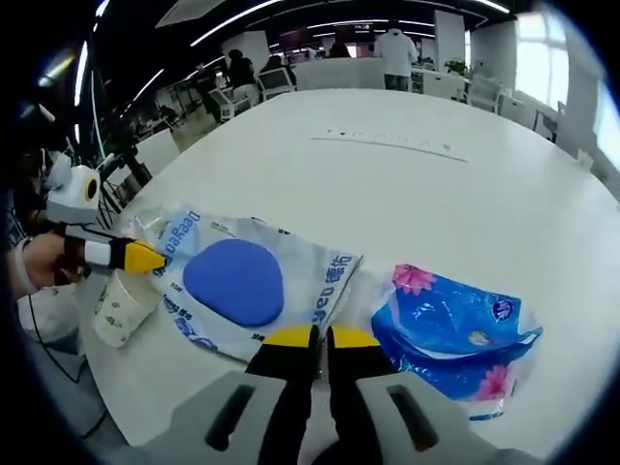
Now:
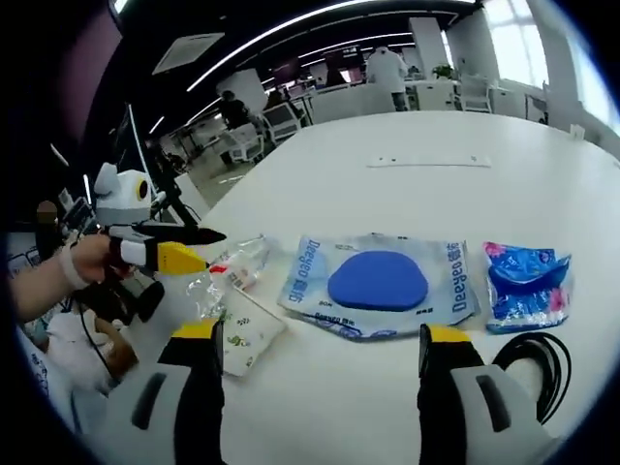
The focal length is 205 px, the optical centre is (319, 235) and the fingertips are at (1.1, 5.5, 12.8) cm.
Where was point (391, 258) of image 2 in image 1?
[257, 255]
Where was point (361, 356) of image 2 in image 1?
[182, 355]
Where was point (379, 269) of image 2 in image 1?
[236, 265]
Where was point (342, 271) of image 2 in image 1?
[204, 255]
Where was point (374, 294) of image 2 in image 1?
[221, 295]
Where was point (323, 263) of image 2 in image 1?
[194, 240]
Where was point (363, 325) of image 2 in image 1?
[199, 324]
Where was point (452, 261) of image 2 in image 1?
[328, 283]
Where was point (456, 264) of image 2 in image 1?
[327, 291]
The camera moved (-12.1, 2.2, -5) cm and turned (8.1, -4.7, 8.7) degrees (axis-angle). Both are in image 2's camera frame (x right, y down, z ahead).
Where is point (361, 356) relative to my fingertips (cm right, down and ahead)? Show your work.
In image 1: (182, 355)
Lens distortion: too large to triangulate
Estimated depth ≈ 16.8 cm
Right of the camera ≈ 4.1 cm
Down from the camera ≈ 11.6 cm
Offset = (right, down, depth) − fingertips = (4.1, 11.6, 16.8) − (1.1, 5.5, 12.8) = (3.0, 6.1, 4.0) cm
Between the fingers? no
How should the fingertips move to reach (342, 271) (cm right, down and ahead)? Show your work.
In image 1: (204, 255)
Lens distortion: too large to triangulate
Estimated depth ≈ 23.6 cm
Right of the camera ≈ 2.7 cm
Down from the camera ≈ 4.3 cm
Offset = (right, down, depth) − fingertips = (2.7, 4.3, 23.6) − (1.1, 5.5, 12.8) = (1.6, -1.2, 10.8) cm
Between the fingers? no
